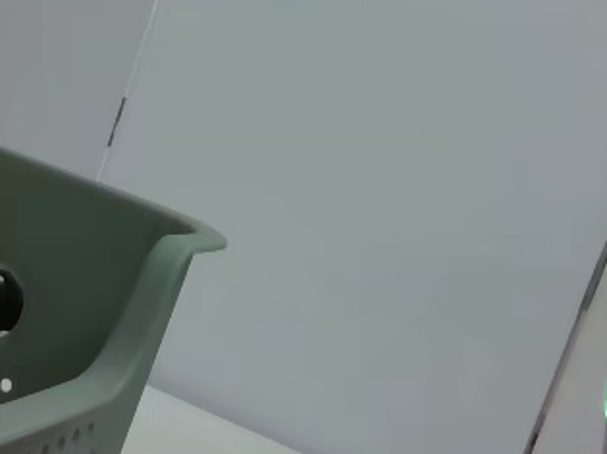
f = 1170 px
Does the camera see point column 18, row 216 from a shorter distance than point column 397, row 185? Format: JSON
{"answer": true}
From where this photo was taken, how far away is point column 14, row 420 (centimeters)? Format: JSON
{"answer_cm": 23.1}
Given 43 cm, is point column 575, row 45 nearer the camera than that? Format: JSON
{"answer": false}
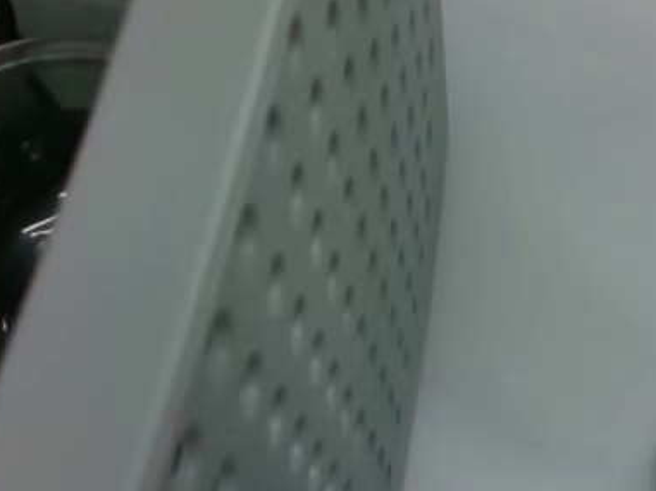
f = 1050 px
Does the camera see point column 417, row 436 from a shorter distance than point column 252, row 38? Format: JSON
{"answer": false}
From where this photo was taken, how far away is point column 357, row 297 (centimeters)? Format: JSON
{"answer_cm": 13.7}
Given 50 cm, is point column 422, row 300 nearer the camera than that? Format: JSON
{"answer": true}
